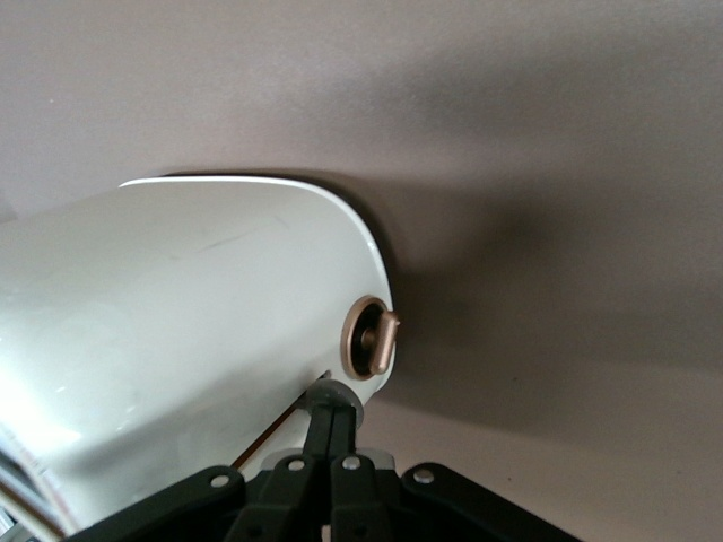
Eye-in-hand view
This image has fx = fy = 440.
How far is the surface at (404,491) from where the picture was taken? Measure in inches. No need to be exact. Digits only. 4
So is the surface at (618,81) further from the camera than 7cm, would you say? Yep
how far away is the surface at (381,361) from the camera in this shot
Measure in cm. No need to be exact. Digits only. 19
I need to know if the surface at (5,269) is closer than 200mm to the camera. Yep
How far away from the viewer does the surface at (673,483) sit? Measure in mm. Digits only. 201
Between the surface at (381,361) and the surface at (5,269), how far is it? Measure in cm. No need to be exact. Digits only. 14
